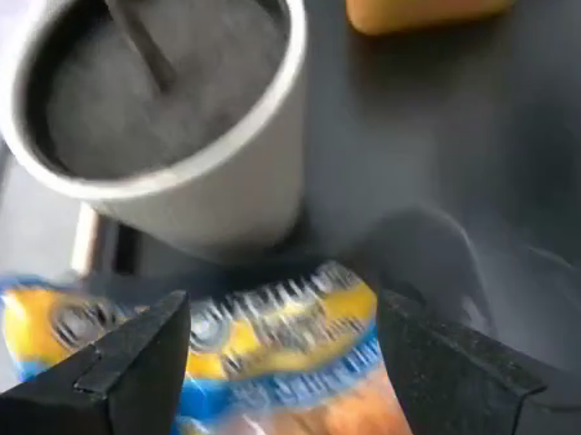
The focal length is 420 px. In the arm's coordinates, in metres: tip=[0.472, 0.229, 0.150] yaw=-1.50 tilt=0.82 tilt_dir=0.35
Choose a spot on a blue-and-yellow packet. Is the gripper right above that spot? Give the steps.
Blue-and-yellow packet: pixel (269, 342)
Where the gripper would land: (320, 351)
Error right in the picture ≈ -0.019 m
Error up in the picture ≈ 0.002 m
Picture right, in the arm's axes = (cos(yaw), sin(yaw)) = (cos(-1.50), sin(-1.50)) = (0.071, -0.997)
Picture up, in the arm's axes = (-sin(yaw), cos(yaw)) = (0.997, 0.071)
Move = error right × picture right + error up × picture up = -0.019 × (0.071, -0.997) + 0.002 × (0.997, 0.071) = (0.001, 0.019) m
Target = tip + move = (0.472, 0.229) + (0.001, 0.019) = (0.473, 0.248) m
Length of the move = √(0.001² + 0.019²) = 0.019 m
Lined up (within 0.02 m)? 0.019 < 0.02, so yes
